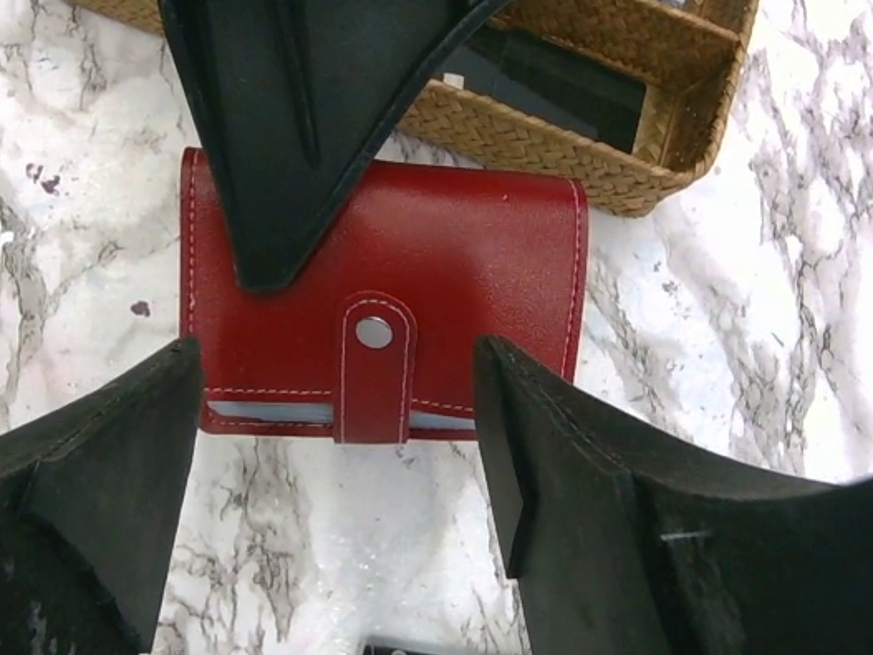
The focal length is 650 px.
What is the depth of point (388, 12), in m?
0.136
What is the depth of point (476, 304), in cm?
16.8
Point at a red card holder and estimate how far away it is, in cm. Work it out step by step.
Location: (438, 256)
Endpoints: (181, 290), (581, 317)
Size in pixels = √((581 − 181)² + (317 − 290)²) = 401 px
Real size ≈ 10.4 cm
Depth = focal length × real size / size in pixels = 650 × 10.4 / 401 = 16.9 cm
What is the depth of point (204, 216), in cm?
16.5
